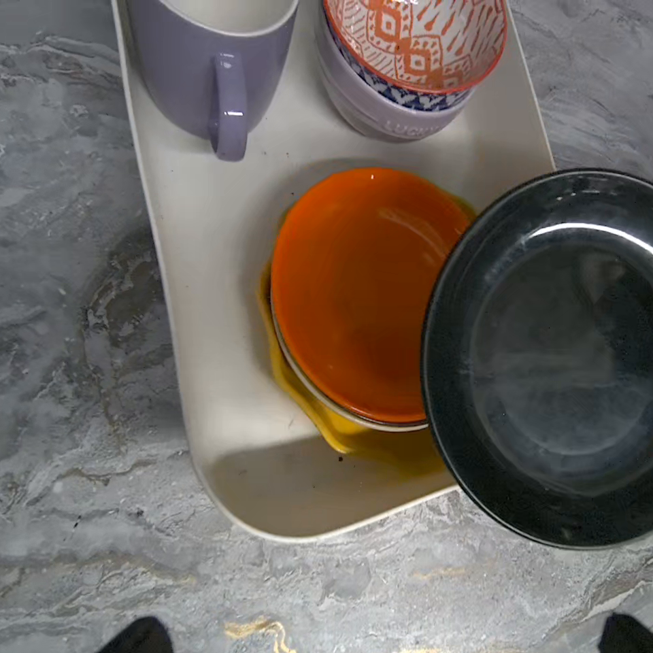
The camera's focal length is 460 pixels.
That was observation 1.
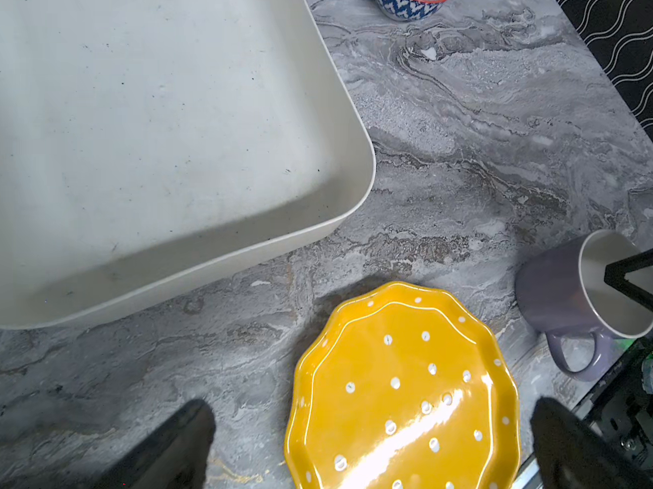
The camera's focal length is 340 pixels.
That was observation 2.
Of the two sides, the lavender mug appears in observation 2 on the right.
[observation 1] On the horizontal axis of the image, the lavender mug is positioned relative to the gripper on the left.
